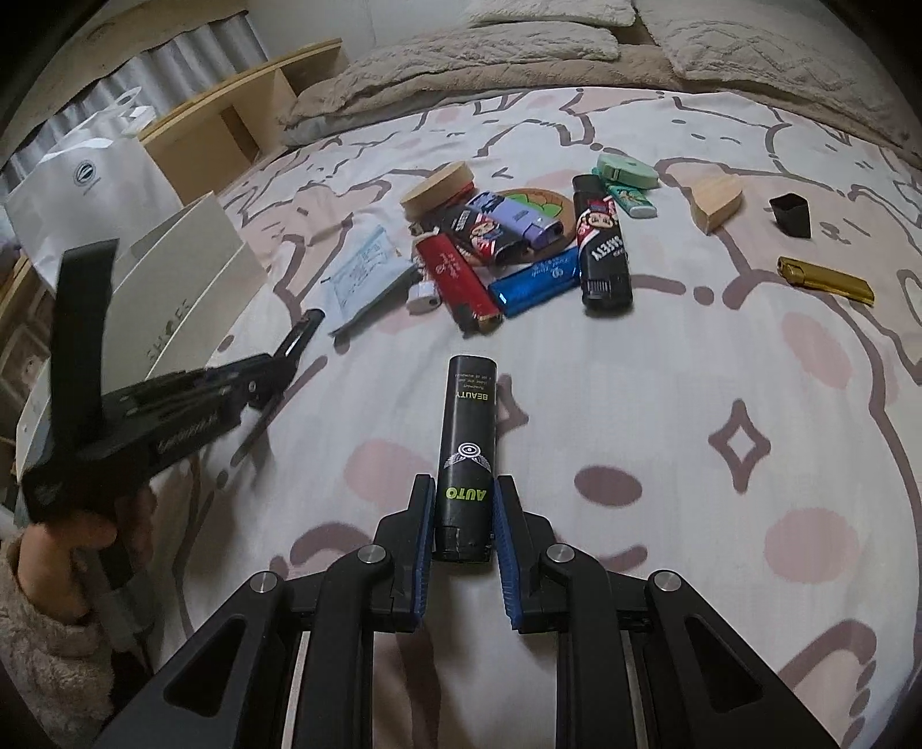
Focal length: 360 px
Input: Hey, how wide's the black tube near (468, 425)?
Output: about 1.8 cm
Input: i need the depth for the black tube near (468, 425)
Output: about 12.2 cm
